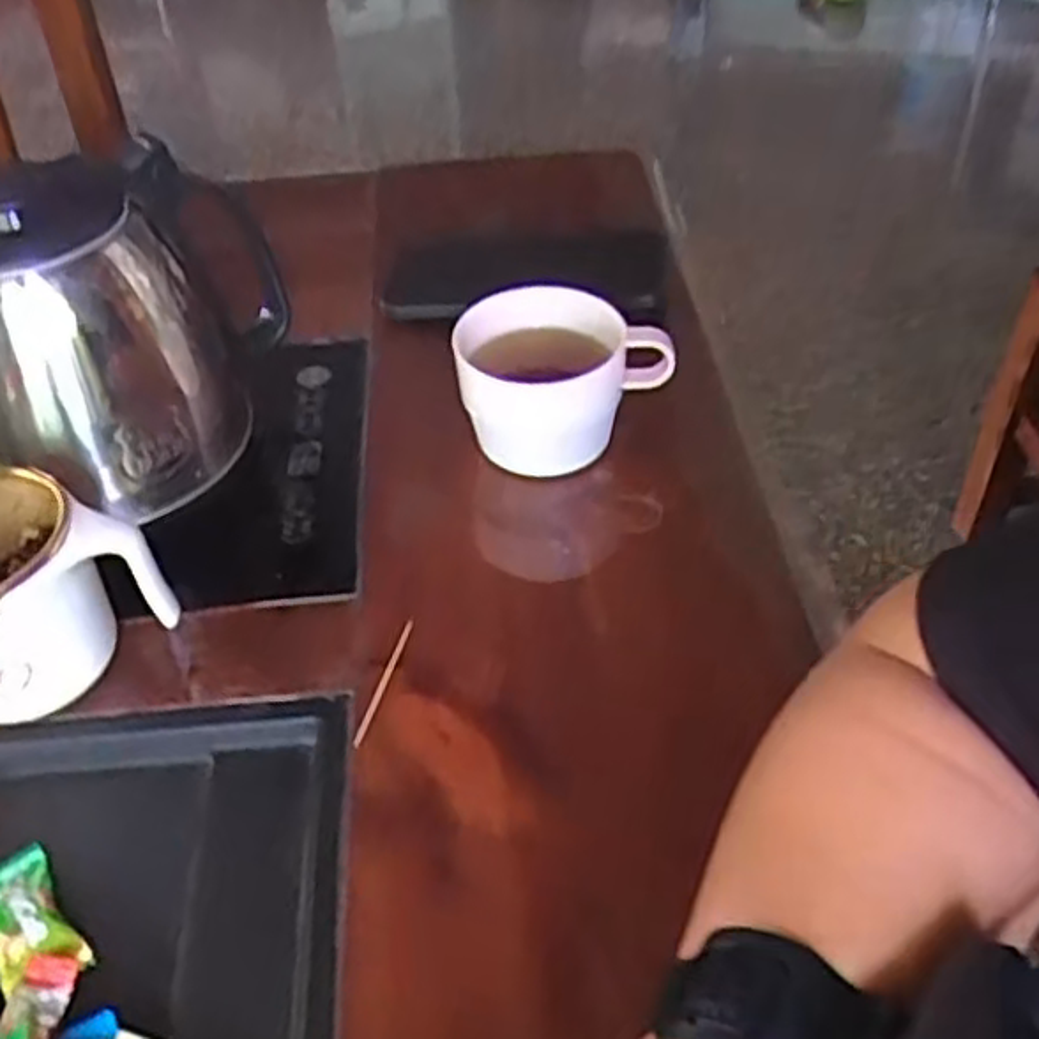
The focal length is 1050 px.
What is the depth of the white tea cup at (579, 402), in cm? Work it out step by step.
Edge pixels: (455, 370), (675, 370)
True size: about 10.6 cm
Apparent size = 675 - 455 = 220 px
Depth = focal length * true size / apparent size = 1050 * 10.6 / 220 = 50.6 cm
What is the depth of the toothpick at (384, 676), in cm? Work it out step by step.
Edge pixels: (411, 619), (354, 748)
True size: about 5.6 cm
Apparent size = sqrt((411 - 354)^2 + (748 - 619)^2) = 141 px
Depth = focal length * true size / apparent size = 1050 * 5.6 / 141 = 41.7 cm
